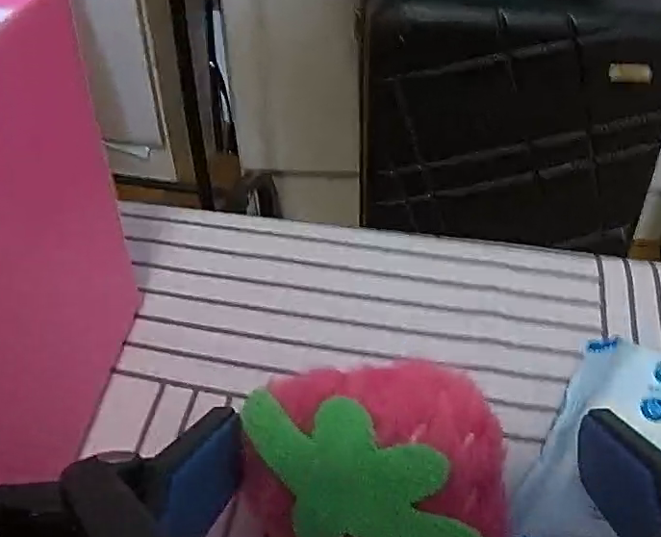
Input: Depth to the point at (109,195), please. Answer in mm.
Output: Maybe 182 millimetres.
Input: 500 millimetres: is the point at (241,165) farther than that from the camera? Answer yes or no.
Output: yes
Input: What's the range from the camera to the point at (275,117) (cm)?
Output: Maybe 100.5 centimetres.
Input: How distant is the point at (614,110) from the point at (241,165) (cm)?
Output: That's roughly 58.0 centimetres.
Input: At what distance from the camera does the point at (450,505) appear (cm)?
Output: That's 13.1 centimetres.
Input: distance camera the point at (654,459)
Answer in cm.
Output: The camera is 10.4 centimetres from the point at (654,459).
